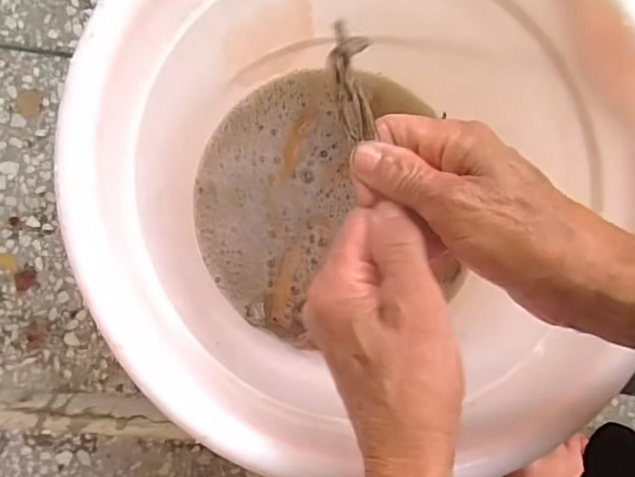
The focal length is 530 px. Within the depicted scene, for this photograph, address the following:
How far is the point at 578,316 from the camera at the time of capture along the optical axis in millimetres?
224

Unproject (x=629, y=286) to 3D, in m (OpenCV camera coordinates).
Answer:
(0.121, 0.019, 0.206)

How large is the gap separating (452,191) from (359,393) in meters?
0.095

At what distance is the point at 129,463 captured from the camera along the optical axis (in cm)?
44.3

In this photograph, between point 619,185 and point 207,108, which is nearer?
point 619,185

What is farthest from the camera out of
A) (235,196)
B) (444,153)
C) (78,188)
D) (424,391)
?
(235,196)

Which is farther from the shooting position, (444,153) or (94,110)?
(94,110)

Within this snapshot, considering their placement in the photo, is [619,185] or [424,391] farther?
[619,185]

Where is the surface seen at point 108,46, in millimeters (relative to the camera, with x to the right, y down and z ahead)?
(-108, -99, 276)

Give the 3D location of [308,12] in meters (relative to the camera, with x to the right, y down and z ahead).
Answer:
(-0.006, -0.171, 0.404)

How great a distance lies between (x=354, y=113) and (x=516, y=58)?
7.14 inches

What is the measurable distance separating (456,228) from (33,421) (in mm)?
408

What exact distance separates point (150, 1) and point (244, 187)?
22.2 centimetres

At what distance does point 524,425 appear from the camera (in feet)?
0.966

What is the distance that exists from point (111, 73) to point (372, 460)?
0.230 meters

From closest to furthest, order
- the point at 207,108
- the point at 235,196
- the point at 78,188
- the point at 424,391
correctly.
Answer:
the point at 424,391
the point at 78,188
the point at 207,108
the point at 235,196

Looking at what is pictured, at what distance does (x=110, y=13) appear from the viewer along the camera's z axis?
10.81 inches

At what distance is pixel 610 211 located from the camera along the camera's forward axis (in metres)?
0.344

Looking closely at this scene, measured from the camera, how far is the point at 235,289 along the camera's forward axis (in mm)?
488

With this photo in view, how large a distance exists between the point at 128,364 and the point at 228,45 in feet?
0.789

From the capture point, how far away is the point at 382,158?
246 mm

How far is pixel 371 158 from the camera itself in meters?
0.249

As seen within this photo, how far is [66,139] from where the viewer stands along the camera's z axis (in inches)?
10.61
